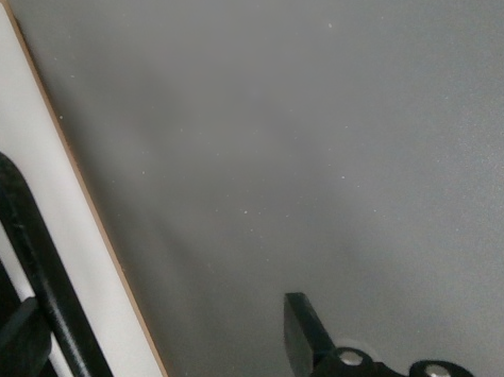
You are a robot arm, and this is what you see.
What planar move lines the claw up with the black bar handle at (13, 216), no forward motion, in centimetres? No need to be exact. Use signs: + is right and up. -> (-5, 5)
